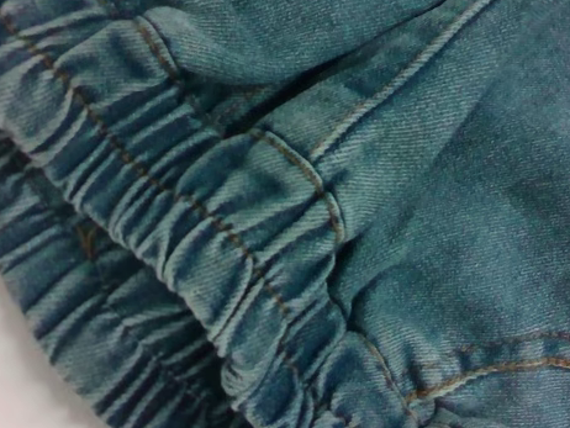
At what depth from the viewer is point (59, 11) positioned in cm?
17.5

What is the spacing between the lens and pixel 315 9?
204 millimetres

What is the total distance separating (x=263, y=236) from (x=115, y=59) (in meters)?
0.055

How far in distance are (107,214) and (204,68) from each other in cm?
4.2

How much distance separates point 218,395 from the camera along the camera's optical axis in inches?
7.39

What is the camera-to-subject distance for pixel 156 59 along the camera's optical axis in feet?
0.587

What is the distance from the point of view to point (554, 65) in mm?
246

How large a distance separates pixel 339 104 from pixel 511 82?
70 mm

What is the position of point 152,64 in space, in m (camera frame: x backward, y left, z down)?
(-0.178, 0.032, -0.036)

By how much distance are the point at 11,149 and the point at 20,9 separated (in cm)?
3.3

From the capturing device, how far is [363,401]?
19.4cm

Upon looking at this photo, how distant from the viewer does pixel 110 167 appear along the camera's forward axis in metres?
0.175

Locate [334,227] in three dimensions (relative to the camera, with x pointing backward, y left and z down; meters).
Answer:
(-0.190, -0.013, 0.003)

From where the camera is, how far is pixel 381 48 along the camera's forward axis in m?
0.210

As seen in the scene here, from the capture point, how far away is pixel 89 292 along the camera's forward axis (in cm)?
17.9

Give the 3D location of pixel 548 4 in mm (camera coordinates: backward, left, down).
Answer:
(-239, -82, -66)

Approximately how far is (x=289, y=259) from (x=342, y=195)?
0.88 inches
